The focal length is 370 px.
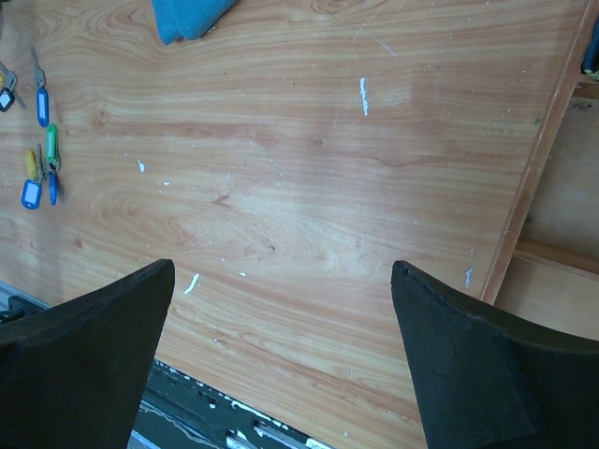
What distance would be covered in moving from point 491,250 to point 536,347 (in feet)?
0.61

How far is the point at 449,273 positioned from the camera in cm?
24.7

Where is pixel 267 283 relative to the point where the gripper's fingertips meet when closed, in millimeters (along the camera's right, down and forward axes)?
(-20, 36, 178)

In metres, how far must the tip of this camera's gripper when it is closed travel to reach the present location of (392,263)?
0.14

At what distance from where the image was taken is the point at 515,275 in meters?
0.22

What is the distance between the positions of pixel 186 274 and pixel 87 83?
0.823 ft

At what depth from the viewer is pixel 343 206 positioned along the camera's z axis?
0.28 metres

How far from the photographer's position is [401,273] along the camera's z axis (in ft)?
0.45

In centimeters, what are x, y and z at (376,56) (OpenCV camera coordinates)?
(5.5, -11.4, 24.8)

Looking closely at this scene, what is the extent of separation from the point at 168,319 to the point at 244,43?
0.973 ft

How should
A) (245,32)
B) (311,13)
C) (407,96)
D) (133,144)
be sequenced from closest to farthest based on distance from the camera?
(407,96)
(311,13)
(245,32)
(133,144)

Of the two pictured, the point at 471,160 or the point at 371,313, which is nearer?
the point at 471,160

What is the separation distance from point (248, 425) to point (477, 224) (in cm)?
29.7

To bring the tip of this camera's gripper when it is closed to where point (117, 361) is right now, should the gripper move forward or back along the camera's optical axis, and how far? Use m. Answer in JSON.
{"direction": "back", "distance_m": 0.046}

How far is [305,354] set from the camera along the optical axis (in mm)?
318

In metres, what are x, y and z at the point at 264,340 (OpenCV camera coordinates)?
(-0.030, 0.111, 0.339)

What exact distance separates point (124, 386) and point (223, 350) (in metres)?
0.28

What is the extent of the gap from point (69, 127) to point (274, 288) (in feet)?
1.11

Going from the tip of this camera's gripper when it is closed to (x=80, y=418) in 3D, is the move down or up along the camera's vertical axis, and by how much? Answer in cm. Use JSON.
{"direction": "down", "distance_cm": 2.7}

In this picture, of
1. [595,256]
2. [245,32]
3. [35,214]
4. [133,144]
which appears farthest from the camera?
[35,214]

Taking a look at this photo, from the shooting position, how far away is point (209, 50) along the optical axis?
319 millimetres

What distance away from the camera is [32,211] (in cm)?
53.0

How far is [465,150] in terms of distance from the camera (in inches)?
9.05

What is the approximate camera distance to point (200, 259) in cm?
36.6

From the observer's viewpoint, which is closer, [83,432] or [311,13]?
[83,432]

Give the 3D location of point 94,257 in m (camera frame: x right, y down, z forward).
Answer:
(-0.260, 0.046, 0.464)
